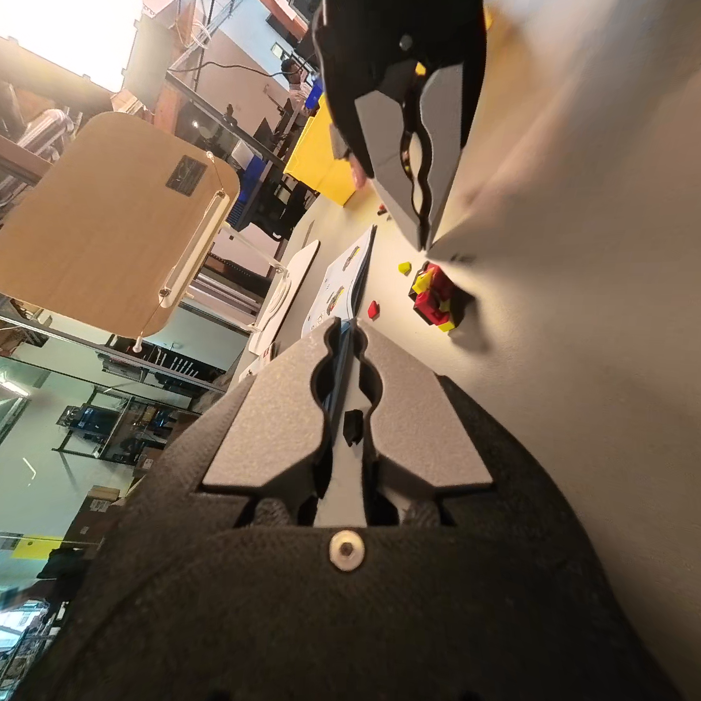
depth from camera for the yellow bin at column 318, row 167 It's about 43.2 cm away.
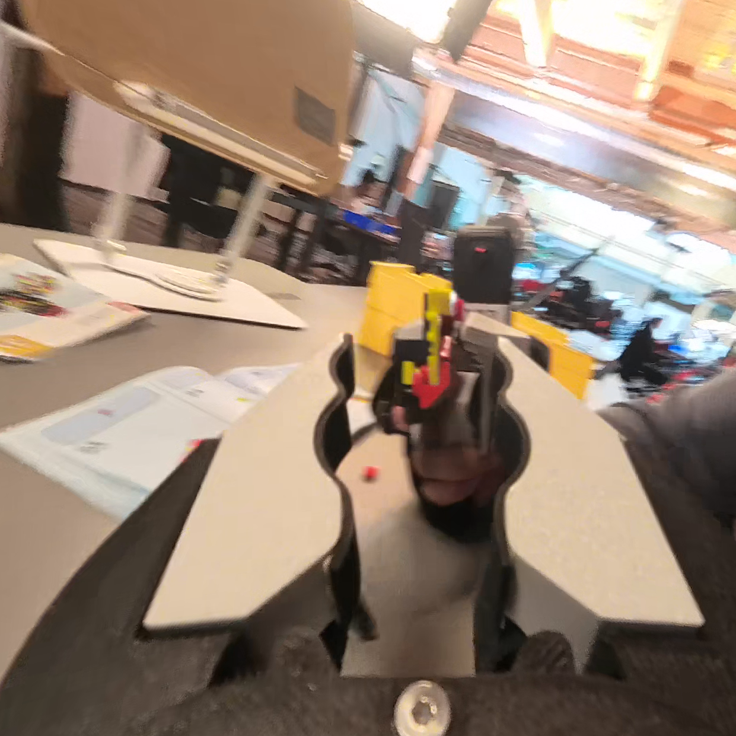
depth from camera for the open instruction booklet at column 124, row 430 It's about 25.2 cm away.
